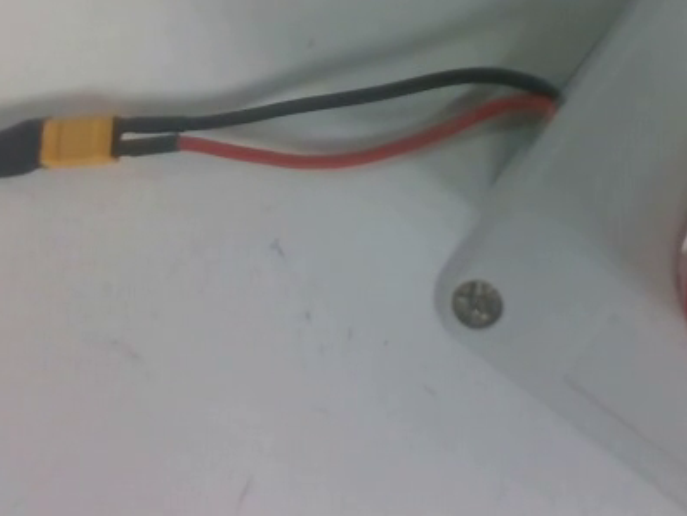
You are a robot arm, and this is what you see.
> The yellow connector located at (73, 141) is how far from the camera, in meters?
I'd say 0.218 m.
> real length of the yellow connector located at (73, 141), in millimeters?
Roughly 15 mm.
